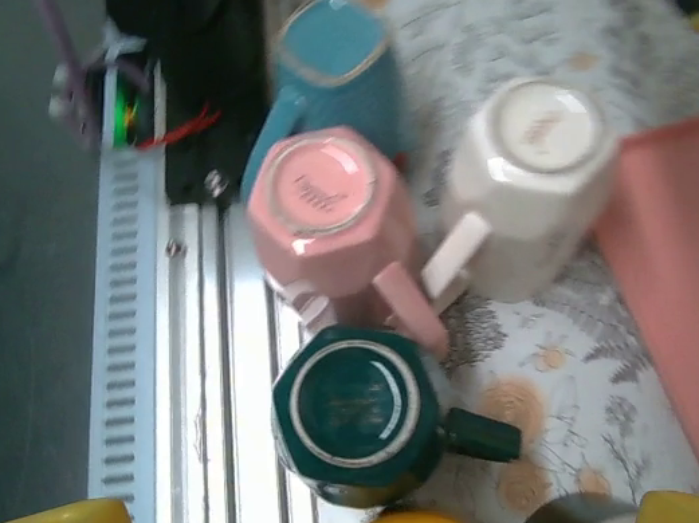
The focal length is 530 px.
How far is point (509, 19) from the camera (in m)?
0.37
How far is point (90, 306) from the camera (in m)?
0.33
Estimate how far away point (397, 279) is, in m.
0.24
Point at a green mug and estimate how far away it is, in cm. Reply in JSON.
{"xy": [366, 421], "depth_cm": 18.9}
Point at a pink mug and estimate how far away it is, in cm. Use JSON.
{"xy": [330, 207], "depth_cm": 21.2}
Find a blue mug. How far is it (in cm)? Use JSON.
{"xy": [337, 66], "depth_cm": 24.2}
